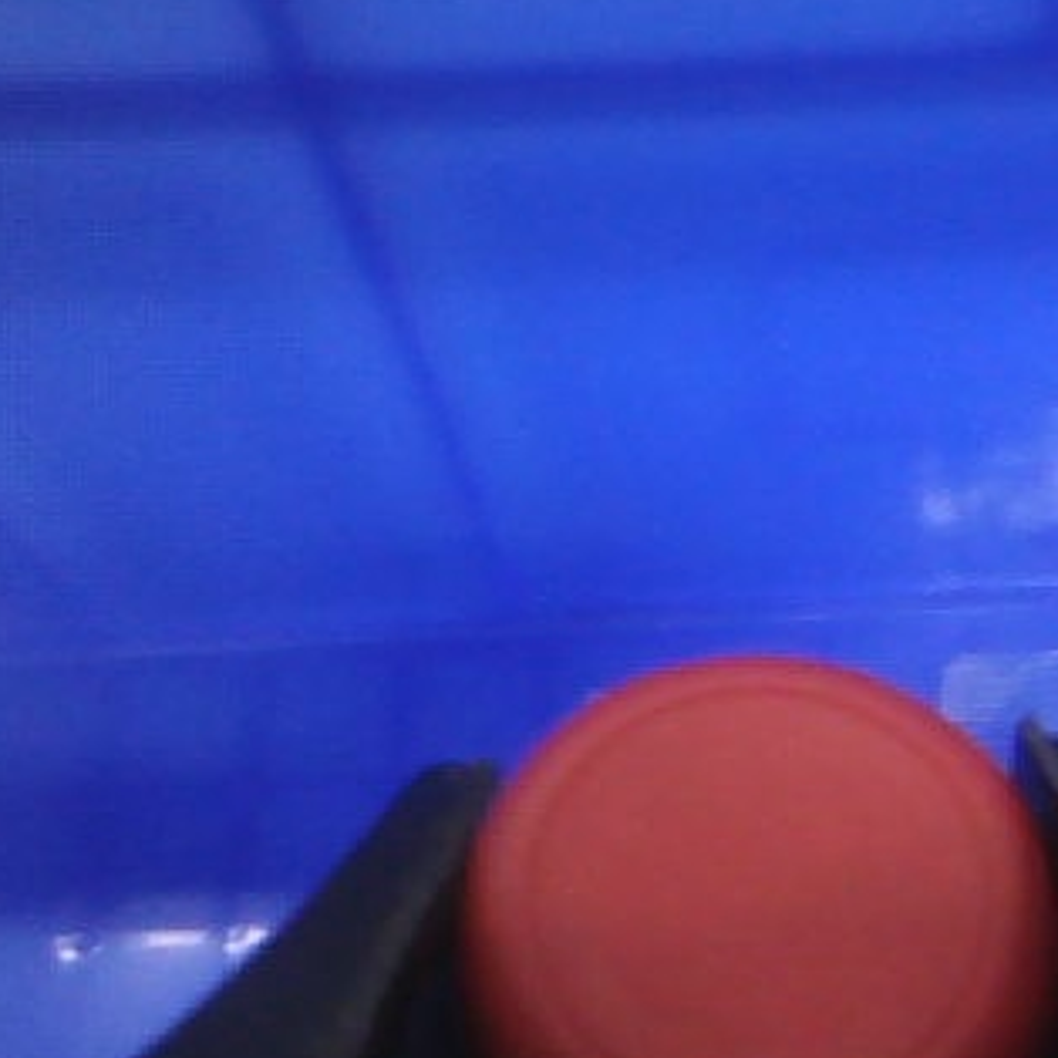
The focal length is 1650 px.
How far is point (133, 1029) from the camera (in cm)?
23.8
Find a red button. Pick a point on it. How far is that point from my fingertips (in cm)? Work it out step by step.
Where the fingertips would meet: pixel (767, 878), depth: about 11.7 cm
Red button: pixel (759, 918), depth: about 10.0 cm
Ahead = object depth - fingertip depth = 10.0 - 11.7 = -1.7 cm
Right of the fingertips: about -0.1 cm
Down from the fingertips: about -0.2 cm
Straight-line distance = sqrt(ahead^2 + right^2 + down^2) = sqrt((-1.7)^2 + (-0.1)^2 + (-0.2)^2) = 1.7 cm
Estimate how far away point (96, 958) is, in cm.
24.4
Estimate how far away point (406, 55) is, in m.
0.158
